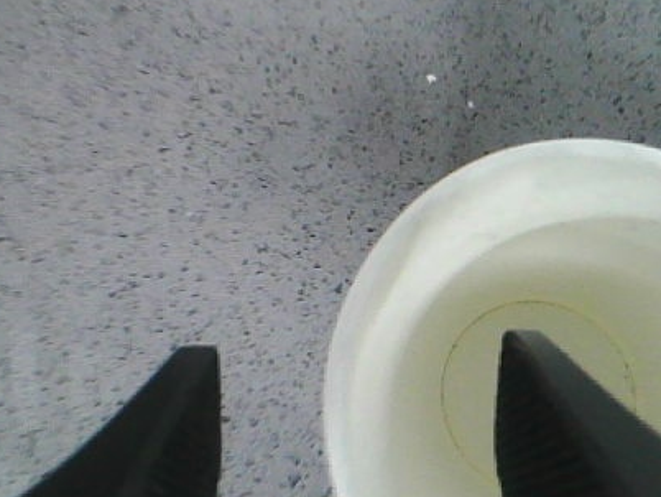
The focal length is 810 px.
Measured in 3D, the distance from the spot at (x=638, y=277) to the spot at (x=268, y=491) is 14.2 cm.
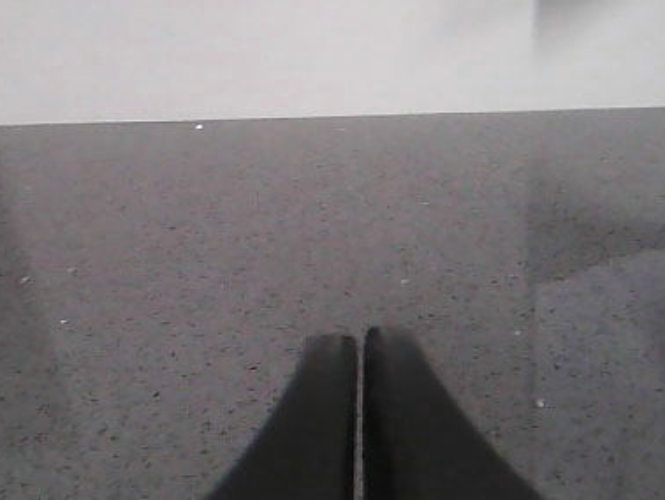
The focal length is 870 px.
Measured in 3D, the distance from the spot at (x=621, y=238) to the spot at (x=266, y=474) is 37.6 cm.
